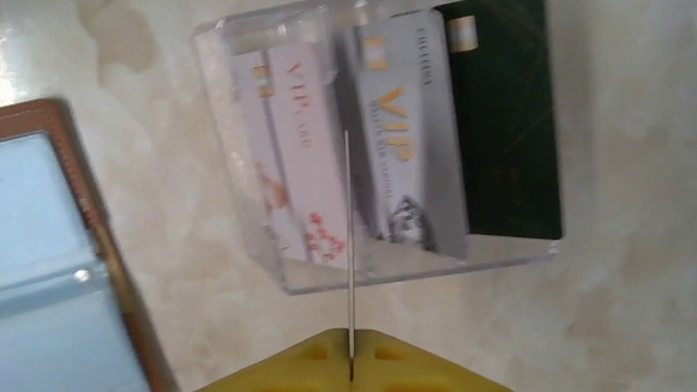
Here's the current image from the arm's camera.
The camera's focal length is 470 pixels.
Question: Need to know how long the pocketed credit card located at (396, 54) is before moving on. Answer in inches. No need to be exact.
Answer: The longest visible dimension of the pocketed credit card located at (396, 54) is 3 inches.

